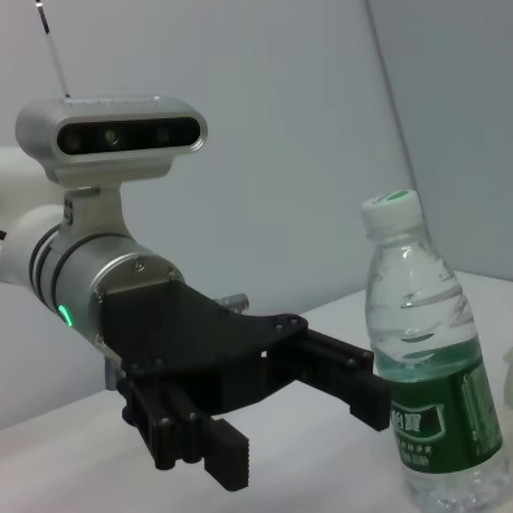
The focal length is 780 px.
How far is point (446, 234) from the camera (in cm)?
89.6
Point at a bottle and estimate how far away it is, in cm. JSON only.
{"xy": [418, 312], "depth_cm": 41.7}
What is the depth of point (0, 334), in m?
0.798
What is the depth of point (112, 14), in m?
0.826
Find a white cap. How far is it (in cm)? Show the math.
Position in the image: (390, 214)
Endpoints: (364, 221), (420, 207)
Apparent span = √((420 - 364)² + (221 - 207)²) = 58 px
Actual span ≈ 3.1 cm
Distance from the camera = focal length · actual span / apparent span = 780 · 3.1 / 58 = 41.7 cm
